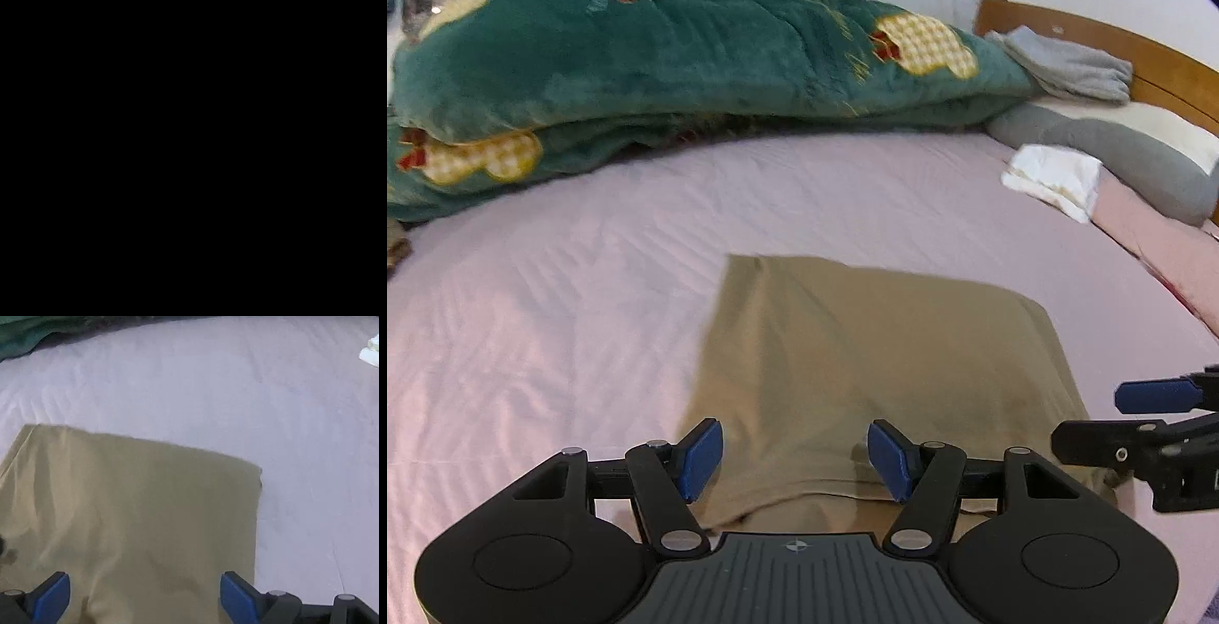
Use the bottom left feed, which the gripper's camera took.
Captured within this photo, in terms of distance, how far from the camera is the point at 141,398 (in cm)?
42.4

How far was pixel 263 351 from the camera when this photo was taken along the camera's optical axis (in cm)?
52.0

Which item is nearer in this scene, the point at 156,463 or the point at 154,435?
the point at 156,463

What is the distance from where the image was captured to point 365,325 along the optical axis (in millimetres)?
655

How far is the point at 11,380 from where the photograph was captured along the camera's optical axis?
0.524 meters

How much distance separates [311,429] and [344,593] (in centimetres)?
20.2

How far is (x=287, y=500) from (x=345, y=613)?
0.663 feet

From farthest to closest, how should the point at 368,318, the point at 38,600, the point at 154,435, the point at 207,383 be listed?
the point at 368,318, the point at 207,383, the point at 154,435, the point at 38,600

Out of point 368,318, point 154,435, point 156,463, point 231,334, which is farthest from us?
point 368,318

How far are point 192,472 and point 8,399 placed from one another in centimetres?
40.0

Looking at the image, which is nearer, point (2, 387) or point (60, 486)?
point (60, 486)

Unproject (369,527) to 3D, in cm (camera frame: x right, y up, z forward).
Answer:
(16.3, -4.6, 24.6)

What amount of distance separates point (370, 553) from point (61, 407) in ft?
1.383

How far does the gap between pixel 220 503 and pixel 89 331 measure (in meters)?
0.606

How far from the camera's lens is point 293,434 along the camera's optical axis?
345 millimetres

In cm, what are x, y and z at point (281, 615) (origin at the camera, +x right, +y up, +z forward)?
(2.7, -3.9, 7.8)

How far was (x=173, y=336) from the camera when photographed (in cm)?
59.3

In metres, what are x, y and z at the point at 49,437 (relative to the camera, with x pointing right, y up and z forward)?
(-0.131, 0.033, 0.278)

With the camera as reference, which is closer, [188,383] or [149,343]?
[188,383]

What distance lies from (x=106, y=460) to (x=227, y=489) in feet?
0.324

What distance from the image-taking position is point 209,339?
0.570 m

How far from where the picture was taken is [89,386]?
18.36 inches

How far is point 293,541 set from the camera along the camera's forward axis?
0.243 m
